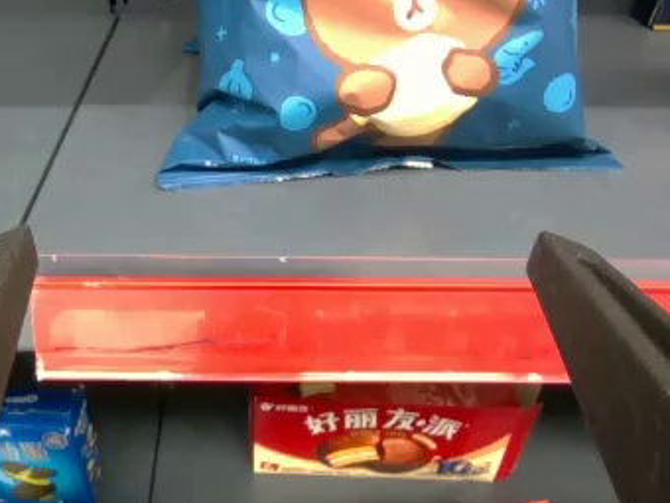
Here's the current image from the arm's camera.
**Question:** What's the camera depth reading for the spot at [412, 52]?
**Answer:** approx. 10.8 in

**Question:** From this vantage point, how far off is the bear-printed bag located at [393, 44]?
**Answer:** approx. 10.7 in

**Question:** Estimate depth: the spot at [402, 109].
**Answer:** approx. 11.1 in

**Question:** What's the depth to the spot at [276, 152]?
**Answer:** approx. 11.3 in

